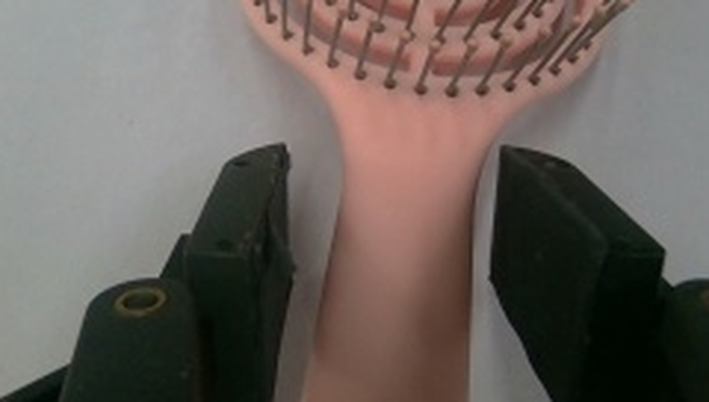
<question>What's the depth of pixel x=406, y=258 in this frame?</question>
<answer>Approximately 91 millimetres.</answer>
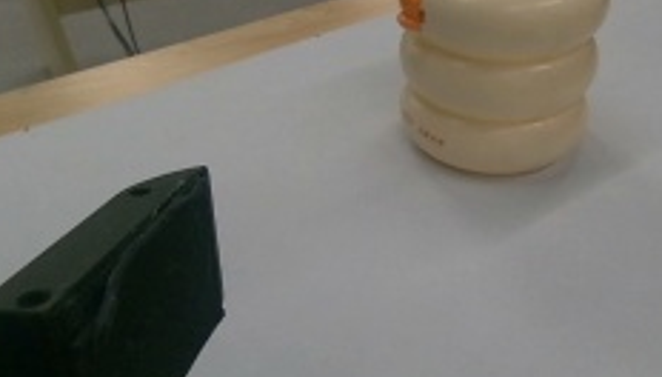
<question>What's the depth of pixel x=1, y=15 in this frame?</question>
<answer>Approximately 2474 millimetres.</answer>
